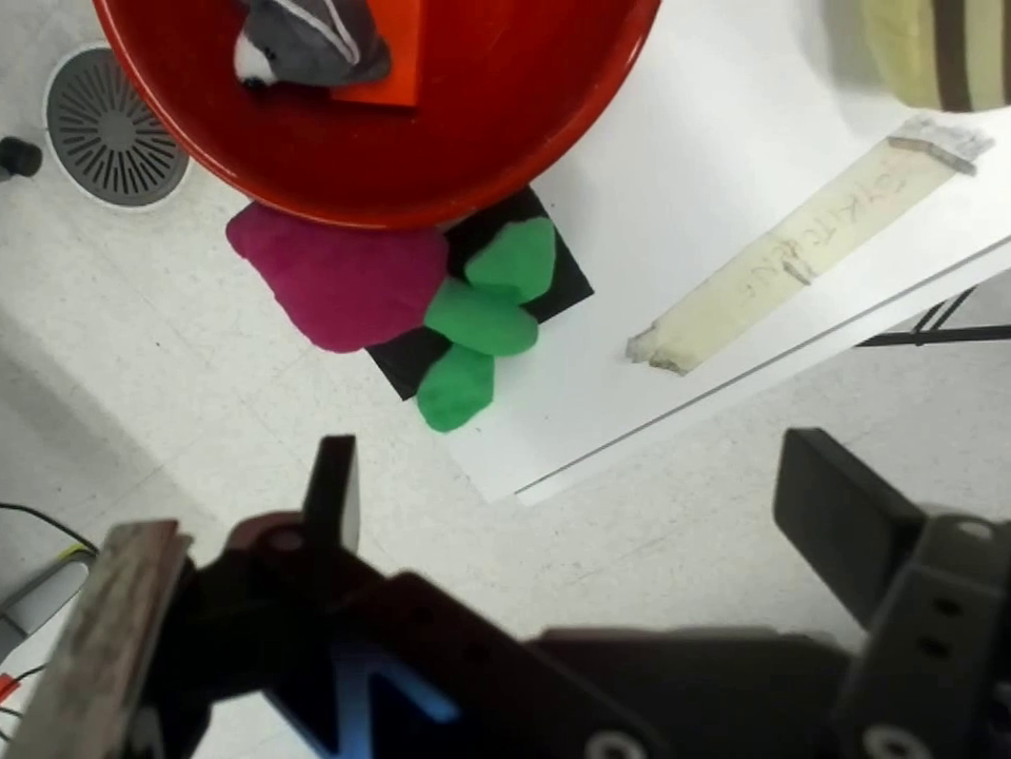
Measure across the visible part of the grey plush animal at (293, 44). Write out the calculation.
True size ≈ 4.5 cm
Endpoints: (236, 44), (385, 44)
Apparent size = 385 - 236 = 149 px
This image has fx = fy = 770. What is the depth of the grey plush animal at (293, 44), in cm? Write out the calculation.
Depth = focal length · true size / apparent size = 770 · 4.5 / 149 = 23.3 cm
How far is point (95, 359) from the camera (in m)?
1.399
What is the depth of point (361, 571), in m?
0.103
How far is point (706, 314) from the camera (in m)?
0.280
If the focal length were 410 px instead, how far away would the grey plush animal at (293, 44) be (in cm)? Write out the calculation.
Depth = focal length · true size / apparent size = 410 · 4.5 / 149 = 12.4 cm
